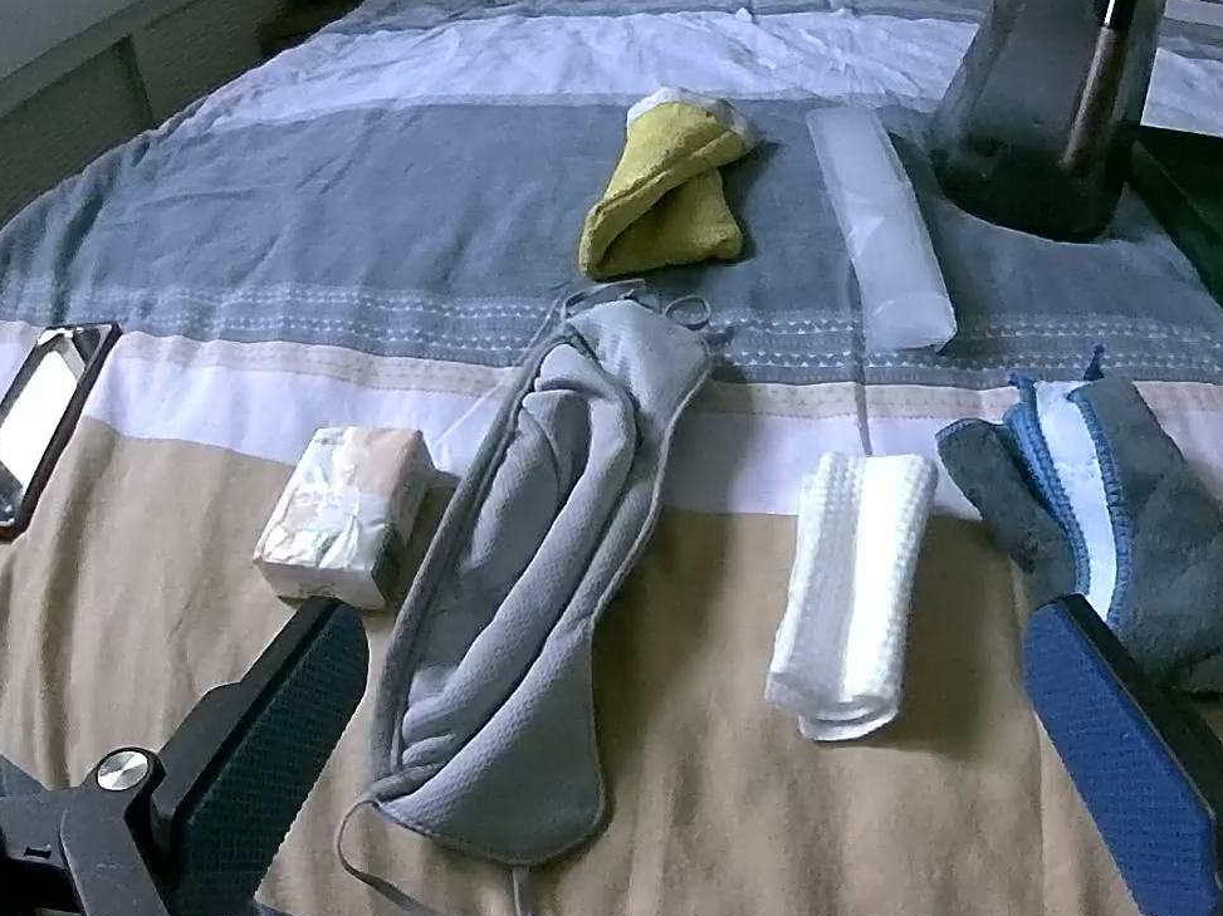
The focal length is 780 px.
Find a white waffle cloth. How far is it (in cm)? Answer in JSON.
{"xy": [835, 666], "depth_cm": 22.2}
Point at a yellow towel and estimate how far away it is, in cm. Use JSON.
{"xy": [660, 212], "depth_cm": 40.5}
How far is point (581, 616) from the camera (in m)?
0.23
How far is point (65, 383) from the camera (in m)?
0.35
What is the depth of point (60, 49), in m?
0.92
